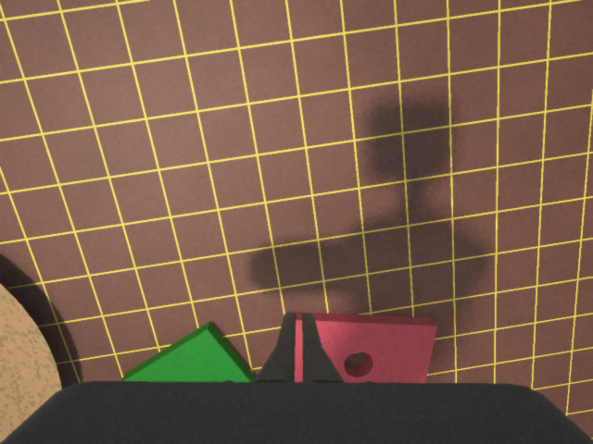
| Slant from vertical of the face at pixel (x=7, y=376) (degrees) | 90 |
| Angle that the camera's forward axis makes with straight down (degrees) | 16 |
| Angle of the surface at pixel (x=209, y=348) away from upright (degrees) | 90 |
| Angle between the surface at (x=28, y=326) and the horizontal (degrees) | 25 |
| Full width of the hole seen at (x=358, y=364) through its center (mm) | 20 |
